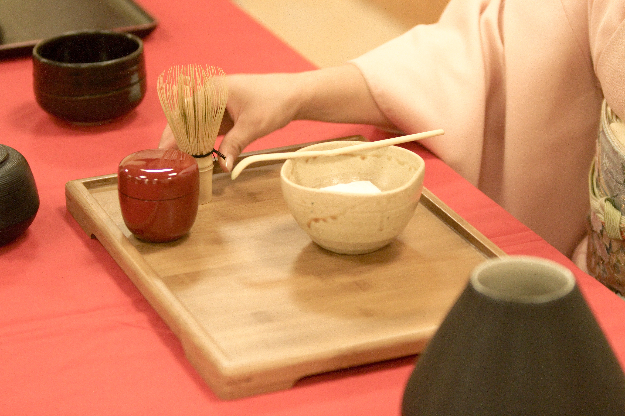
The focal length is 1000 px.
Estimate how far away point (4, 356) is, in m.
0.727
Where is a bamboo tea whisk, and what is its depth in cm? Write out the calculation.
Position in the image: (195, 113)
Opposite edges: (187, 65), (207, 201)
Span in pixels = √((207 − 187)² + (201 − 65)²) = 137 px
Real span ≈ 11.8 cm
Depth = focal length × real span / span in pixels = 1000 × 11.8 / 137 = 86.1 cm
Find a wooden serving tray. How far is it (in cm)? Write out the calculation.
Position in the image: (284, 281)
Opposite edges: (87, 234), (453, 299)
Span in pixels = √((453 − 87)² + (299 − 234)²) = 372 px
Real span ≈ 28.8 cm
Depth = focal length × real span / span in pixels = 1000 × 28.8 / 372 = 77.4 cm
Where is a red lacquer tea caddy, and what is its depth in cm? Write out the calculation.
Position in the image: (159, 194)
Opposite edges: (157, 149), (160, 241)
Span in pixels = √((160 − 157)² + (241 − 149)²) = 92 px
Real span ≈ 7.4 cm
Depth = focal length × real span / span in pixels = 1000 × 7.4 / 92 = 80.4 cm
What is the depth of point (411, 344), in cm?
72.1
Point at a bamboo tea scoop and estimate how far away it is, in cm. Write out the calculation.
Position in the image: (334, 152)
Opposite edges: (233, 169), (443, 133)
Span in pixels = √((443 − 233)² + (169 − 133)²) = 213 px
Real span ≈ 18.0 cm
Depth = focal length × real span / span in pixels = 1000 × 18.0 / 213 = 84.5 cm
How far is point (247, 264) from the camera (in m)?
0.798
